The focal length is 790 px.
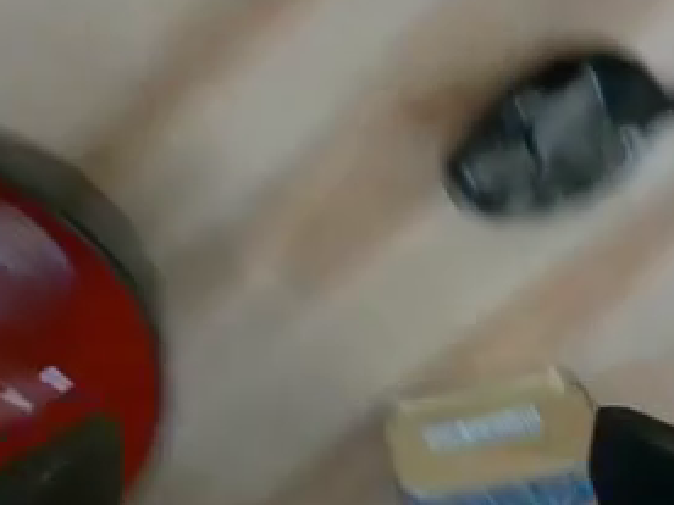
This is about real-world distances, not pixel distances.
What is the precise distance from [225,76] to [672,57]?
12.2cm

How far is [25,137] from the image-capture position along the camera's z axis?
215mm

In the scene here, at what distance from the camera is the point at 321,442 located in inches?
10.62

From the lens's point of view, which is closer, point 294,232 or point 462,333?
point 294,232

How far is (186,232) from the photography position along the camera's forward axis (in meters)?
0.231

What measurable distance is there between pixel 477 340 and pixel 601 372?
0.150 ft

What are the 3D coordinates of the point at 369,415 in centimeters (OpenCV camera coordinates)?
(1.1, 5.5, 26.6)

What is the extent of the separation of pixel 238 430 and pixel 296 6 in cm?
13.8

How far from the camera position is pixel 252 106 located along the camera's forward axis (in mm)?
218

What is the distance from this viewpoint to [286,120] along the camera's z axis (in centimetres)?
22.1

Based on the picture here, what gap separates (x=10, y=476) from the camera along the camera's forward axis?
8.0 cm

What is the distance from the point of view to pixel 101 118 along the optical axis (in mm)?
215

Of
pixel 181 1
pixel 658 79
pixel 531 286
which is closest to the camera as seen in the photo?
pixel 181 1

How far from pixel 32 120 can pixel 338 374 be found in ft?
0.398

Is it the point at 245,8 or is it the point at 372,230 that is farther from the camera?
the point at 372,230

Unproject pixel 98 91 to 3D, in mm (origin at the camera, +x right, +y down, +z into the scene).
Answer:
(-64, -43, 212)

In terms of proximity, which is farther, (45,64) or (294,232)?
(294,232)

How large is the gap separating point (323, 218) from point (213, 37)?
0.195ft

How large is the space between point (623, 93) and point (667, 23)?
0.083 feet

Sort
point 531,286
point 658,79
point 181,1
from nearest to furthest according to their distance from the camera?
point 181,1
point 658,79
point 531,286

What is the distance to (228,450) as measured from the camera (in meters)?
0.267

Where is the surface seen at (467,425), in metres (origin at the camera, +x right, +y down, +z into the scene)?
(0.041, 0.055, 0.250)

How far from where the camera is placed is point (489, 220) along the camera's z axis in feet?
0.785
